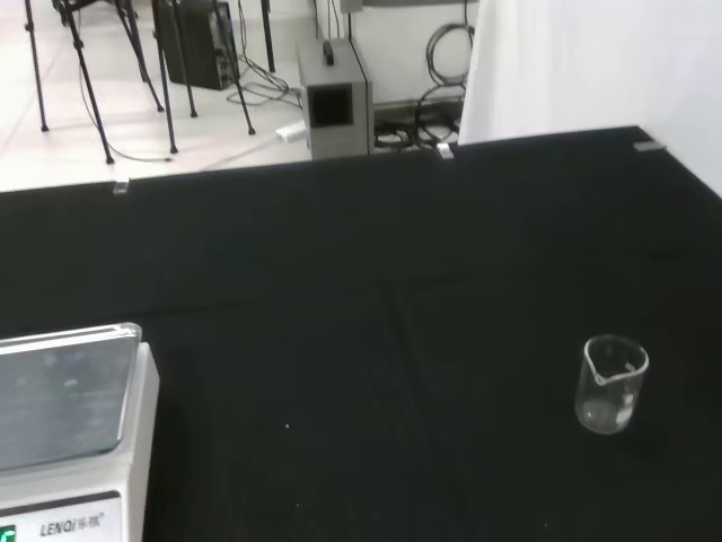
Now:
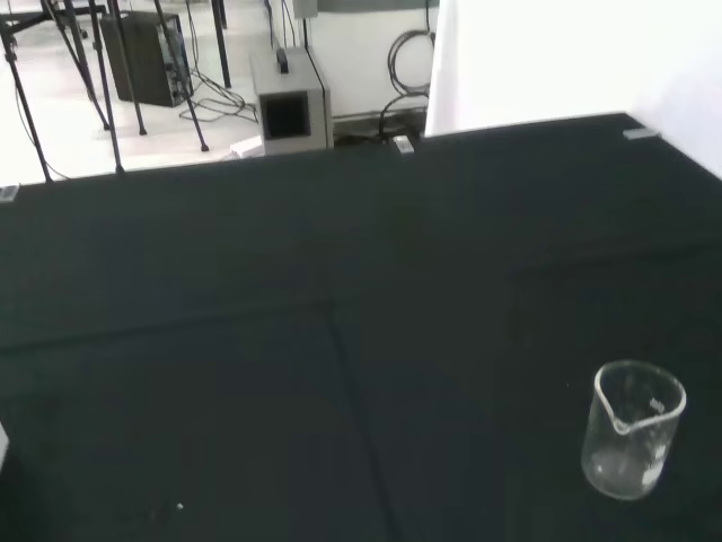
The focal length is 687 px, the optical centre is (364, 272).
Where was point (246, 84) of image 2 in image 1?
[290, 69]
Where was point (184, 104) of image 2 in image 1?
[231, 88]
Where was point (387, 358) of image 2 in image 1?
[431, 329]
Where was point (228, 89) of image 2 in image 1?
[272, 74]
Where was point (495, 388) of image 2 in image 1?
[513, 354]
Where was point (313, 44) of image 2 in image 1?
[356, 36]
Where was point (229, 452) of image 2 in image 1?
[316, 392]
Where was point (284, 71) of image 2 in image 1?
[330, 63]
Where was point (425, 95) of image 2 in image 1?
[462, 86]
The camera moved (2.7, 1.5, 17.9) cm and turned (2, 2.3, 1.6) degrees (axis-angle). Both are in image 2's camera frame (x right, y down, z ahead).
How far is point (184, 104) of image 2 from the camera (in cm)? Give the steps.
In image 1: (231, 88)
Lens distortion: small
Without the rotation = (231, 88) rotated by (-2, -2.3, -1.6) degrees = (199, 116)
Parallax in x = 199 − 184 = 15 px
Pixels from centre = 199 − 364 = -165 px
Depth = (focal length × move right − pixels from centre × move ahead) / parallax = (687 × 2.7 − (-165) × 17.9) / 15 = (1854.9 − (-2953.5)) / 15 = 4808.4 / 15 = 320.6 cm
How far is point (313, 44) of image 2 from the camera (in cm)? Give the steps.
In image 1: (356, 36)
Lens distortion: small
Without the rotation = (356, 36) rotated by (-2, -2.3, -1.6) degrees = (322, 63)
Parallax in y = 63 − 44 = 19 px
Pixels from centre = 63 − 272 = -209 px
Depth = (focal length × move down − pixels from centre × move ahead) / parallax = (687 × 1.5 − (-209) × 17.9) / 19 = (1030.5 − (-3741.1)) / 19 = 4771.6 / 19 = 251.1 cm
